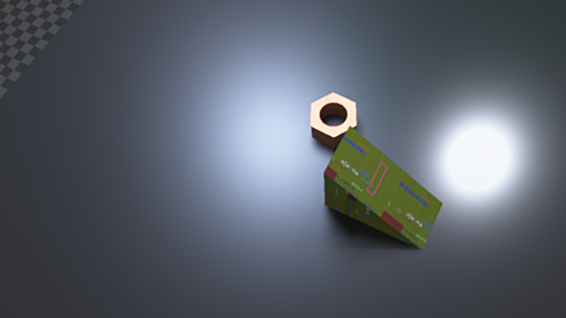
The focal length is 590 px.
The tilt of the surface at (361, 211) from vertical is 0°.
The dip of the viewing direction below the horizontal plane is 63°.
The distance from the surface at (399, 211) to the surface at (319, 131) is 97mm.
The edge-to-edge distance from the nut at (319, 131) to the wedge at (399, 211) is 18mm.
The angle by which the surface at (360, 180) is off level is 37°.
